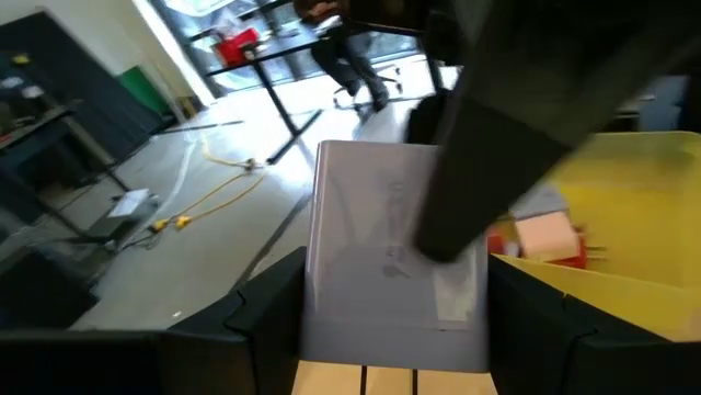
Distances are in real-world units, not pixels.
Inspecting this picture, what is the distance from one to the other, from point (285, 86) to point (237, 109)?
684mm

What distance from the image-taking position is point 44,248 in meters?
2.132

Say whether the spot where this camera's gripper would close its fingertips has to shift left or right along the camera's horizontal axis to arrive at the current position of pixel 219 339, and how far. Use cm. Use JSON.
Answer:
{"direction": "left", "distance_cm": 3.0}

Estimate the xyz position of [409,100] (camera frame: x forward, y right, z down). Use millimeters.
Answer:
(2728, 426, -773)

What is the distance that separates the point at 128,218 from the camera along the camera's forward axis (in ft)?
9.292

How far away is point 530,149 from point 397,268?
4.0 cm

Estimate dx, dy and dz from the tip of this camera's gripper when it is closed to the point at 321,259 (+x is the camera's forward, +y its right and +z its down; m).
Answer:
(-0.021, -0.018, -0.005)

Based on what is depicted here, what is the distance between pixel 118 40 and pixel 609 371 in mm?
5354

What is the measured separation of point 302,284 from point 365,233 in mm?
20

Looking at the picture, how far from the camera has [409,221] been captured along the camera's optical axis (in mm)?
89

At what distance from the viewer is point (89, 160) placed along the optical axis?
372.4cm

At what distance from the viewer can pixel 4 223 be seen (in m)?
2.110

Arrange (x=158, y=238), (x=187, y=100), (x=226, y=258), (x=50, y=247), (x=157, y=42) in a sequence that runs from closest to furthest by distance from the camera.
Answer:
(x=226, y=258)
(x=50, y=247)
(x=158, y=238)
(x=157, y=42)
(x=187, y=100)

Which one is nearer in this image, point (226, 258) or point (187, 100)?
point (226, 258)

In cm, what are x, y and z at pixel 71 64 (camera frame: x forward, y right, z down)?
(388.7, -312.8, -151.4)

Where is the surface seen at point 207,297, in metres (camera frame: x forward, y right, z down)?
(1.880, -0.779, 0.516)

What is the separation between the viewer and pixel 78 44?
3.941 meters

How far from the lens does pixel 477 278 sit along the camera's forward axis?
0.280 feet

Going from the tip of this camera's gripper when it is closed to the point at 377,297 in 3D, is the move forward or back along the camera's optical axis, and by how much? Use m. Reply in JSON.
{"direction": "back", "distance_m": 0.025}

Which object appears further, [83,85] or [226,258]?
[83,85]

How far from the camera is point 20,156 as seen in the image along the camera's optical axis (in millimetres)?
2326

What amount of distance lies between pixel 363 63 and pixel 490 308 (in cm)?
271.9

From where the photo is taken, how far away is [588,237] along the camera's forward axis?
0.362 metres

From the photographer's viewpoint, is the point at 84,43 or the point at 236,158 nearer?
the point at 236,158

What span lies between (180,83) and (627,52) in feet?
17.465

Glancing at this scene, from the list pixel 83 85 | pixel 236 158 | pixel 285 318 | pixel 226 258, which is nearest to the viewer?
pixel 285 318

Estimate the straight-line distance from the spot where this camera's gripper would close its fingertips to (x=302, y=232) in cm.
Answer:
191.2
